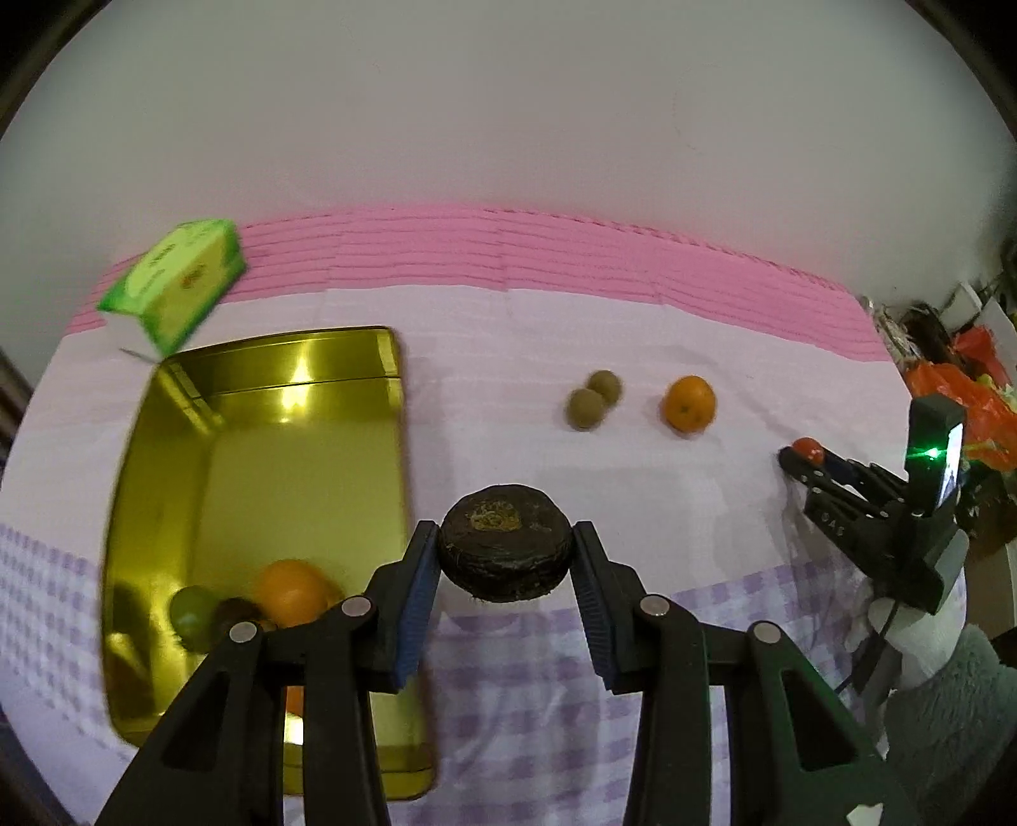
(1) Is the dark brown round fruit at (506, 540) wider than a width of 2 centimeters?
Solution: Yes.
(2) Which way, left or right, should the orange at (690, 403) be dragged across the image to reach the dark brown round fruit at (506, 540)?
Solution: Left.
(3) Relative to where the green fruit at (192, 606) is, is the orange at (690, 403) closer to the lens or farther from it?
Solution: Farther.
(4) which direction does the dark brown round fruit at (506, 540) need to be dragged to reach the green fruit at (192, 606), right or left?
Solution: Left.
